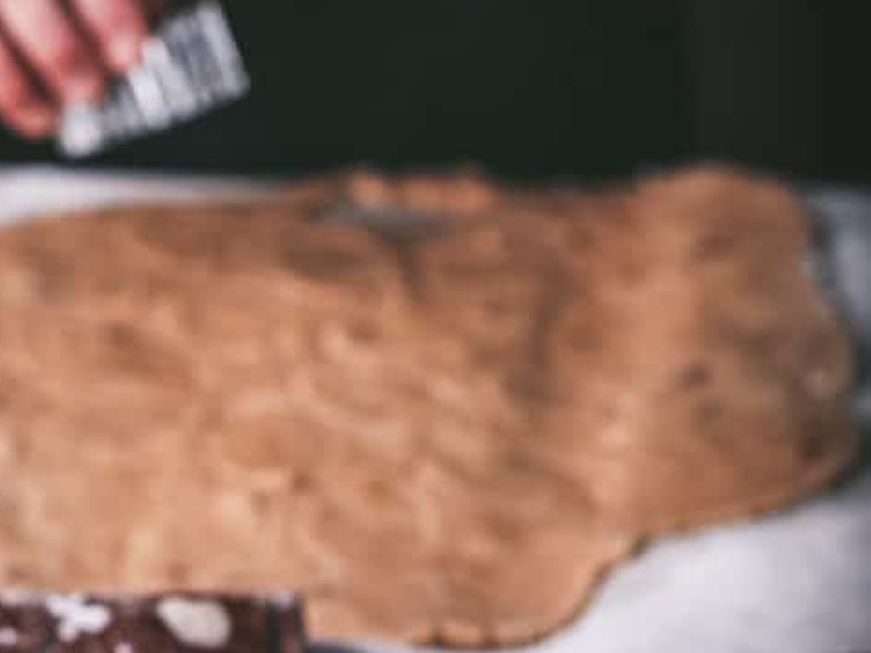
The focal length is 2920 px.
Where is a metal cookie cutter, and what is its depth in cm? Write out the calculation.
Position in the image: (163, 85)
Endpoints: (61, 154), (233, 37)
Size in pixels = sqrt((233 - 61)**2 + (154 - 37)**2) = 208 px
True size ~ 7.2 cm
Depth = focal length * true size / size in pixels = 2920 * 7.2 / 208 = 101.1 cm
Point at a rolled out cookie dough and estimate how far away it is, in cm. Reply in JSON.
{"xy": [313, 403], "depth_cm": 99.2}
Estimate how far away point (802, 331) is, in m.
1.035
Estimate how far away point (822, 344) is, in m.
1.025
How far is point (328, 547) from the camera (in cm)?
92.5
